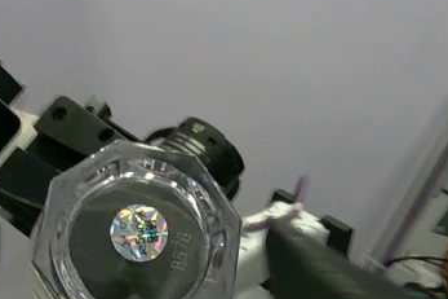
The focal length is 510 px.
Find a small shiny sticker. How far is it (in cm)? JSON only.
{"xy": [140, 232], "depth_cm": 13.4}
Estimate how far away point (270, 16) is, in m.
0.796
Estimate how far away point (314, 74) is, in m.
0.808
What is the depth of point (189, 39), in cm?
79.7
